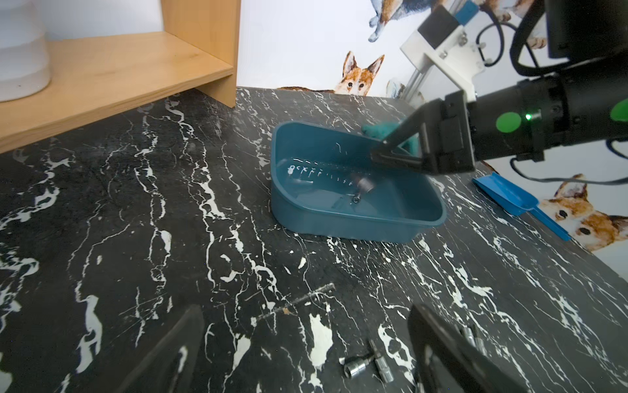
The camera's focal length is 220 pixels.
The surface at <263, 338> is how far from the camera?
19.9 cm
Any idea how far the surface at <105, 72> is from the surface at <126, 207>?
16.1 cm
Distance between the surface at <263, 338> and the surface at <144, 311> please
10.3 cm
Does the surface at <105, 72> fall at a range of less than 65 cm from the camera? (Y/N)
Y
